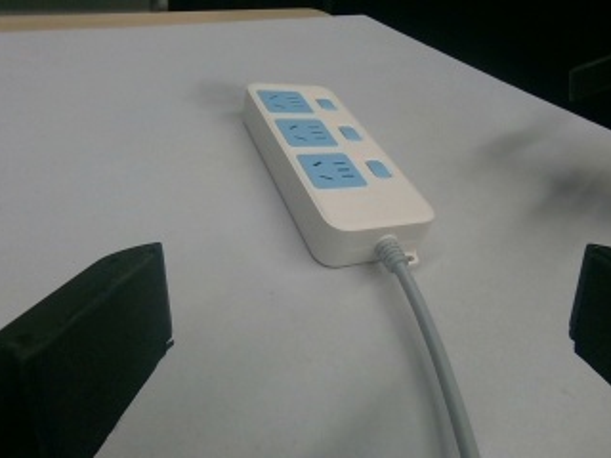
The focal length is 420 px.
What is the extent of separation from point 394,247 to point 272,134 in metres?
0.109

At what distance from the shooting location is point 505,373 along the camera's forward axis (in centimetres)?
19.3

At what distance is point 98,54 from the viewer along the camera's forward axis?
0.359m

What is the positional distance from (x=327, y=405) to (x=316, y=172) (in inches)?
4.92

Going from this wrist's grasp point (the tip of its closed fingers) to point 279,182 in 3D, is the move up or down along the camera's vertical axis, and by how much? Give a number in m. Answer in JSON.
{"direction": "up", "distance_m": 0.037}

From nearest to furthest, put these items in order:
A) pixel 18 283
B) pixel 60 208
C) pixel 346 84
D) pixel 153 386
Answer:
pixel 153 386, pixel 18 283, pixel 60 208, pixel 346 84

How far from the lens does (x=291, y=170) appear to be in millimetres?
241

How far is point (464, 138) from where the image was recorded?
0.386 metres

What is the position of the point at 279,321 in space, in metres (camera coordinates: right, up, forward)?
(-0.012, -0.043, 0.192)

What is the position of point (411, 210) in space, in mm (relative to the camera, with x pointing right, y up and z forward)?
(59, 10, 227)

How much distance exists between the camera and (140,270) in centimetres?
7.9

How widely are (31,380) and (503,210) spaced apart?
12.25 inches

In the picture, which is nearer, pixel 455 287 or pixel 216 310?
pixel 216 310

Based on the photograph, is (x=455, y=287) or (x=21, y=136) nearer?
(x=455, y=287)

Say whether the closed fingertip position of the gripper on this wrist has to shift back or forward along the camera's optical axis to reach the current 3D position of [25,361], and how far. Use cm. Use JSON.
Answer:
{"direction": "back", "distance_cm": 5.8}

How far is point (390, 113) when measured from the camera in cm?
39.2

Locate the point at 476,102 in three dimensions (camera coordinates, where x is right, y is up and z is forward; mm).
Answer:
(197, 146, 464)

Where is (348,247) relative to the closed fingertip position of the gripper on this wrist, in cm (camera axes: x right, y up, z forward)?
(0.5, -0.2, 10.0)

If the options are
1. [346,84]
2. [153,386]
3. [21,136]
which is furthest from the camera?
[346,84]

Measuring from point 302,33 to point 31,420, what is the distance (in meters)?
0.534

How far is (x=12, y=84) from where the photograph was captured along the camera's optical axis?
0.980ft

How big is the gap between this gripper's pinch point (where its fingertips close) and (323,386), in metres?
0.082

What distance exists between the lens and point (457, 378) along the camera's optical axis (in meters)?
0.185

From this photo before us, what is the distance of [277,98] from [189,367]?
20.2 cm

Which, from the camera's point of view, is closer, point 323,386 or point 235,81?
point 323,386

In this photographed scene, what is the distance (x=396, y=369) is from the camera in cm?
18.3

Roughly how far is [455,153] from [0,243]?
0.325m
